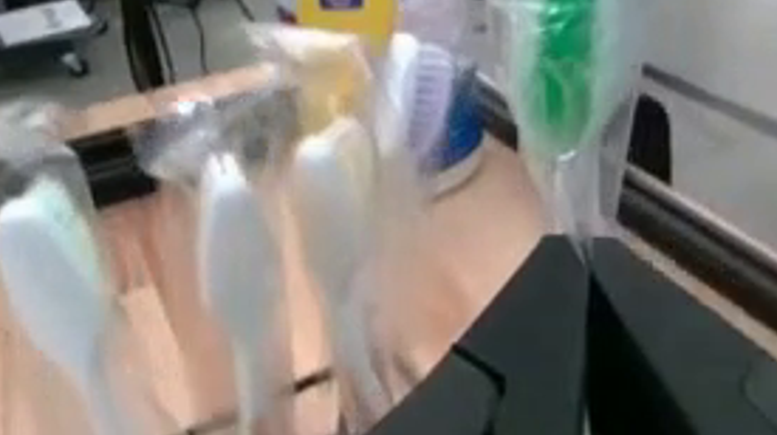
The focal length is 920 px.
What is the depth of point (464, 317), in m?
0.430
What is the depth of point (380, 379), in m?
0.200
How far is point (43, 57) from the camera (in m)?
3.204
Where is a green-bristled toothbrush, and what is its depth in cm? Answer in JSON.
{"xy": [572, 40], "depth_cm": 11.4}
